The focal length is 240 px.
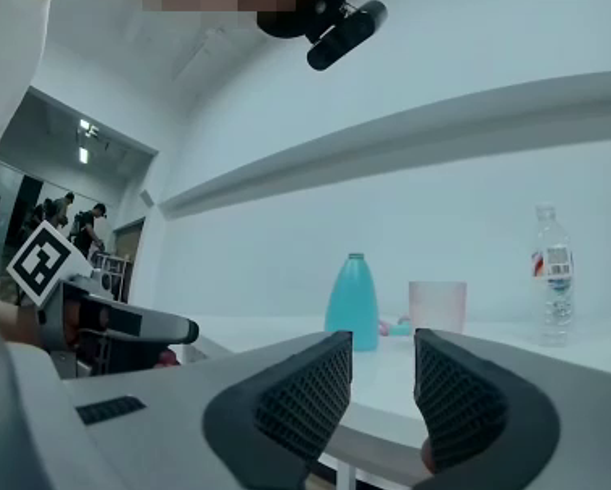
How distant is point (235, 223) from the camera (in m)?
1.768

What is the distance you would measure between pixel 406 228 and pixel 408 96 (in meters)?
0.519

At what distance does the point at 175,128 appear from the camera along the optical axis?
10.457 feet

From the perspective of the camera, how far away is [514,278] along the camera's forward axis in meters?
0.547

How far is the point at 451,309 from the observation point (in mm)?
252

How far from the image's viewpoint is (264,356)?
0.289 feet

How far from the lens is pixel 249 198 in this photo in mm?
1712

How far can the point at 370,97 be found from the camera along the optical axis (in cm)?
89.7

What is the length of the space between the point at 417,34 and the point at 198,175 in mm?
1984

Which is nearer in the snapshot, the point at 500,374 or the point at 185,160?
the point at 500,374

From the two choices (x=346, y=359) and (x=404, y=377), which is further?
(x=404, y=377)

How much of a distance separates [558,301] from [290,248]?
1145mm

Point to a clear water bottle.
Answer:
(556, 274)

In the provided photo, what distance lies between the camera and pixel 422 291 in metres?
0.271

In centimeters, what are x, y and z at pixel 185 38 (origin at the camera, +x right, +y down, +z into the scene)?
(-170.3, -245.7, 246.0)

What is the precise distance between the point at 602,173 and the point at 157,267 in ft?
12.273

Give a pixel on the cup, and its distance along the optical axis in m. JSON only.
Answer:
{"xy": [438, 303], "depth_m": 0.258}

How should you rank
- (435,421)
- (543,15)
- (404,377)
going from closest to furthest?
(435,421) < (404,377) < (543,15)

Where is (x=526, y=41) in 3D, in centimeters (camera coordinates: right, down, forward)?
(71.9, -71.2, 43.8)
